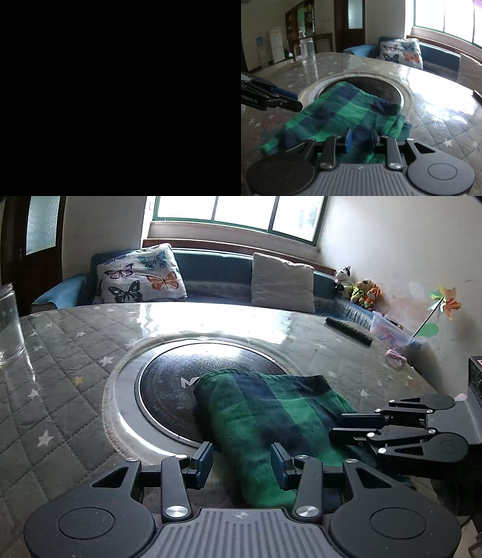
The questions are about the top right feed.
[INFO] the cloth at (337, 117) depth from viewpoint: 18.7 centimeters
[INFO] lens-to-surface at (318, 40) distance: 284.8 centimeters
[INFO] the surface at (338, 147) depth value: 9.2 centimeters
